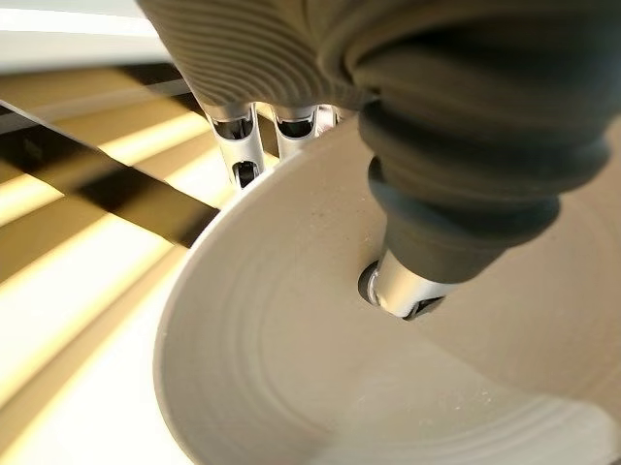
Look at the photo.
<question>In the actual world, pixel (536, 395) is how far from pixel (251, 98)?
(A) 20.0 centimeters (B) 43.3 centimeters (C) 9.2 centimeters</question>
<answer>A</answer>
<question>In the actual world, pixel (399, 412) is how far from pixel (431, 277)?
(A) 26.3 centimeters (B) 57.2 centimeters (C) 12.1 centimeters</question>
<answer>C</answer>
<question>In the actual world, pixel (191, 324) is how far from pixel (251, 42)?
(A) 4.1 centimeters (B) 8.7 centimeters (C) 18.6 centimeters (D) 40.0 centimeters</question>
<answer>B</answer>
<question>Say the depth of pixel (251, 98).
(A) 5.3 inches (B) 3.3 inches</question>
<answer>B</answer>
